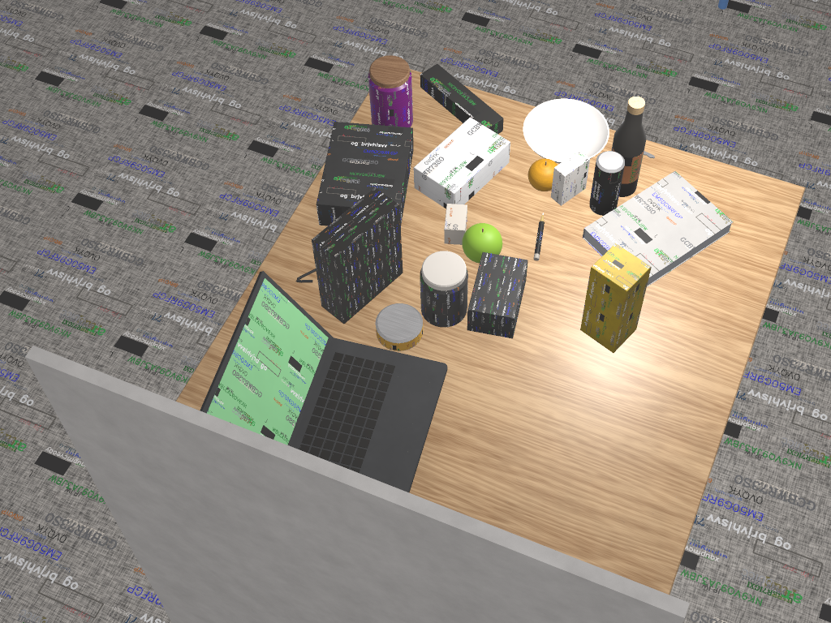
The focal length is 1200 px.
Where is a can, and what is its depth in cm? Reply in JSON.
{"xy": [399, 327], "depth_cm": 213.7}
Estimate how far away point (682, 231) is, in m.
2.248
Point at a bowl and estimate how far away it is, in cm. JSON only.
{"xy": [566, 129], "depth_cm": 243.2}
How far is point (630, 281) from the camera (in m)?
1.988
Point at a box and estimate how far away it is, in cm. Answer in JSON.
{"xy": [458, 98], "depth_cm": 243.7}
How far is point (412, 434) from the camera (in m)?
2.043
